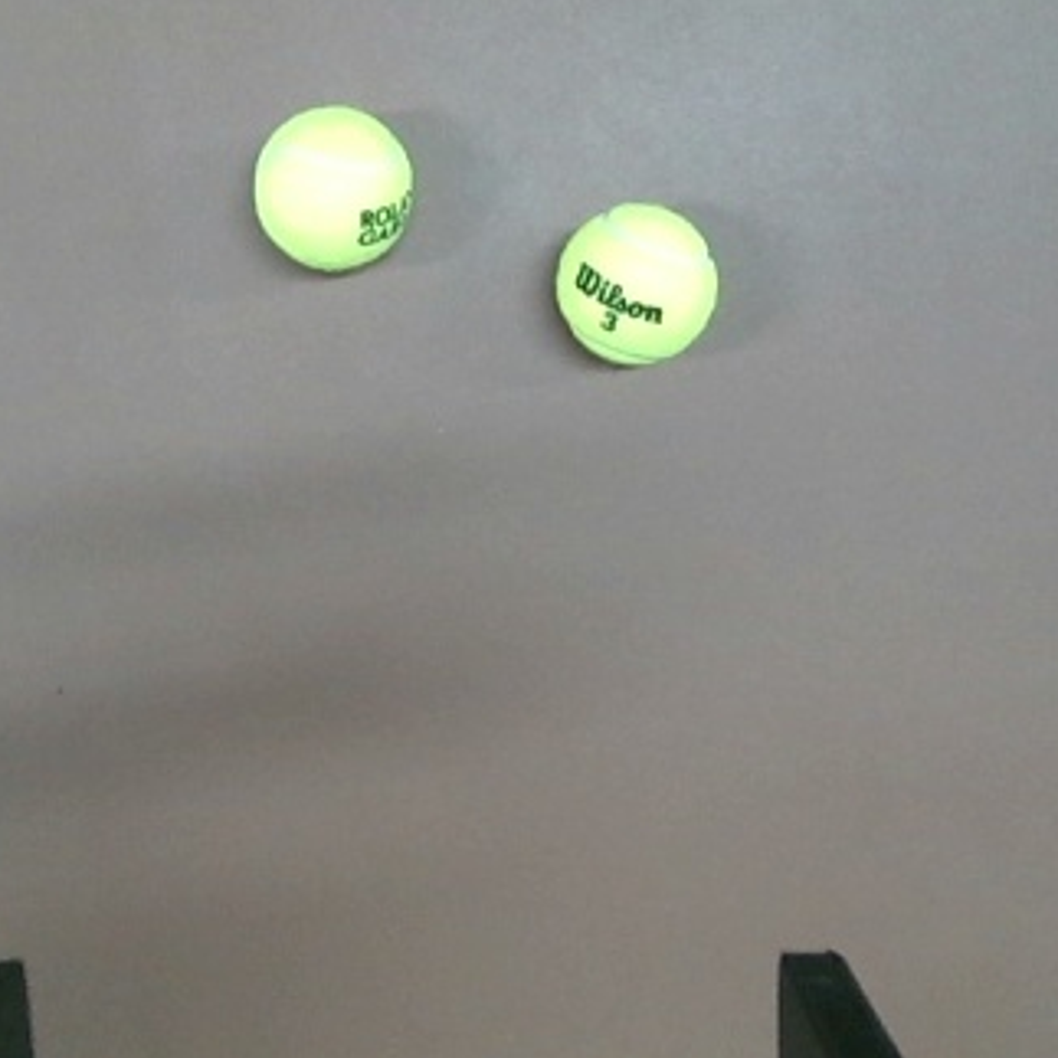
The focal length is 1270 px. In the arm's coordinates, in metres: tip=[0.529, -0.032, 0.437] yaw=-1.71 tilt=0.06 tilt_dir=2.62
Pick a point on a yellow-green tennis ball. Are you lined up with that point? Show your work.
Yellow-green tennis ball: at (332, 168)
Where the gripper would land: (478, 478)
Offset right in the image ~ -0.057 m
Offset up in the image ~ 0.137 m
Image right, in the arm's axes = (cos(yaw), sin(yaw)) = (cos(-1.71), sin(-1.71)) = (-0.139, -0.990)
Image up, in the arm's axes = (-sin(yaw), cos(yaw)) = (0.990, -0.139)
Move = offset right * image right + offset up * image up = -0.057 * (-0.139, -0.990) + 0.137 * (0.990, -0.139) = (0.144, 0.037) m
Target = tip + move = (0.529, -0.032) + (0.144, 0.037) = (0.673, 0.005) m
Distance to move = sqrt(0.144**2 + 0.037**2) = 0.149 m
Lined up (within 0.02 m)? 0.149 >= 0.02, so no
